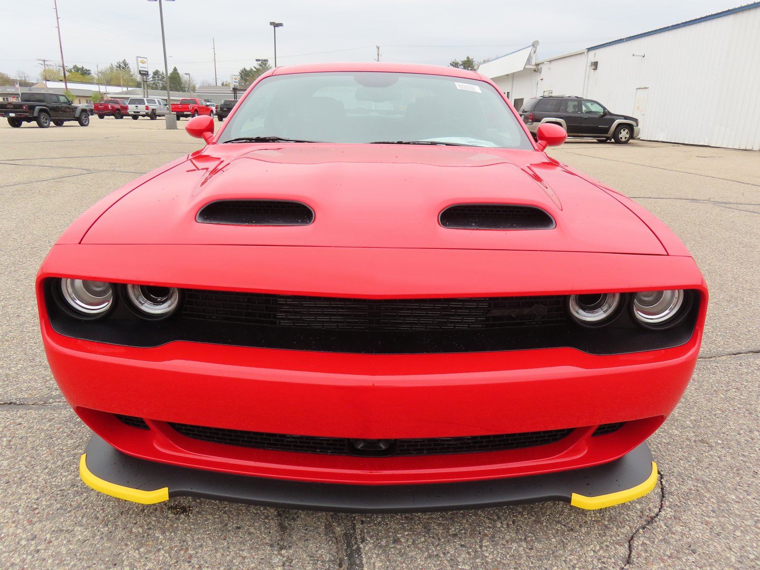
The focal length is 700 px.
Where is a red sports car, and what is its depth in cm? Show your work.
Position in the image: (369, 309)
Edge pixels: (41, 305), (702, 314)
Apparent size = sqrt((702 - 41)**2 + (314 - 305)**2) = 661 px
Real size ~ 181.9 cm
Depth = focal length * real size / apparent size = 700 * 181.9 / 661 = 192.6 cm
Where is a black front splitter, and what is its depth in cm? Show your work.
Position in the image: (367, 498)
Edge pixels: (84, 480), (650, 489)
Apparent size = sqrt((650 - 84)**2 + (489 - 480)**2) = 566 px
Real size ~ 156.7 cm
Depth = focal length * real size / apparent size = 700 * 156.7 / 566 = 193.8 cm
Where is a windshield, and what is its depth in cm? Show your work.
Position in the image: (378, 111)
Edge pixels: (239, 106), (517, 120)
Apparent size = sqrt((517 - 239)**2 + (120 - 106)**2) = 278 px
Real size ~ 125.1 cm
Depth = focal length * real size / apparent size = 700 * 125.1 / 278 = 315.0 cm
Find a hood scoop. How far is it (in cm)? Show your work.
Position in the image: (495, 217)
Edge pixels: (439, 216), (553, 217)
Apparent size = sqrt((553 - 439)**2 + (217 - 216)**2) = 114 px
Real size ~ 33.2 cm
Depth = focal length * real size / apparent size = 700 * 33.2 / 114 = 203.9 cm
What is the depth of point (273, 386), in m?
1.78
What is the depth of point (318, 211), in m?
1.95
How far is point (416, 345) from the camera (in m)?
1.87
